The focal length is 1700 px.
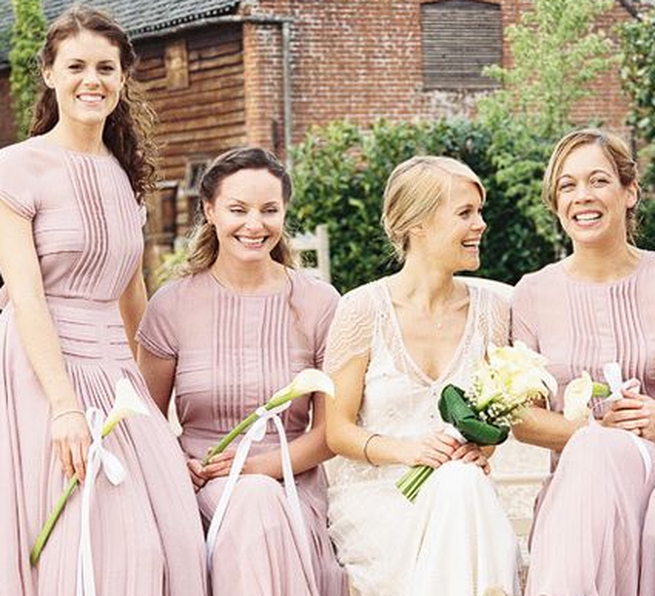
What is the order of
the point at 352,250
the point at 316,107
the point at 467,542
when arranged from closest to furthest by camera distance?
1. the point at 467,542
2. the point at 352,250
3. the point at 316,107

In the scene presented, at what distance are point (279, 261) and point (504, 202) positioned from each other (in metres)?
12.3

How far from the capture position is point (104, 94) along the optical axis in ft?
14.8

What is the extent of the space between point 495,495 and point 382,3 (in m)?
21.5

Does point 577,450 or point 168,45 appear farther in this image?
point 168,45

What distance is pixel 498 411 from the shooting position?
13.6 ft

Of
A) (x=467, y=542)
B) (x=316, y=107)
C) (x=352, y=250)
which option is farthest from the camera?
(x=316, y=107)

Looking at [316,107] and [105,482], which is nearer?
[105,482]

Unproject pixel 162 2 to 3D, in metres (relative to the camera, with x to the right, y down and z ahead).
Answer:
(-2.52, -4.53, 26.42)

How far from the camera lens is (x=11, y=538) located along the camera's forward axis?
14.0 ft

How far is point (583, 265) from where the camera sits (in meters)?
4.58

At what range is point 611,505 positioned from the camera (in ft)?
13.3

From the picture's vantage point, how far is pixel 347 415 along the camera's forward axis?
4.55m

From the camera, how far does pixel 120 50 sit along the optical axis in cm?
453

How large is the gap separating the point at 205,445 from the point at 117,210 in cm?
68

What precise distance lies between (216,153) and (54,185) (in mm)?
20405

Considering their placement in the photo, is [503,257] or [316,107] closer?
[503,257]

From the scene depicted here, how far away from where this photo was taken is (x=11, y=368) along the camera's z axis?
14.3 ft

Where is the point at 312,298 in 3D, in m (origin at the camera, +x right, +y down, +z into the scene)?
(-0.04, 0.00, 4.74)

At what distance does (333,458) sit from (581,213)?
3.22 feet

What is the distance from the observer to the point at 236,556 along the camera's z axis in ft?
13.5

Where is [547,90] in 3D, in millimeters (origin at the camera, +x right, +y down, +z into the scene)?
(2993, -2823, 23121)

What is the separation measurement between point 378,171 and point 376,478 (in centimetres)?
1180
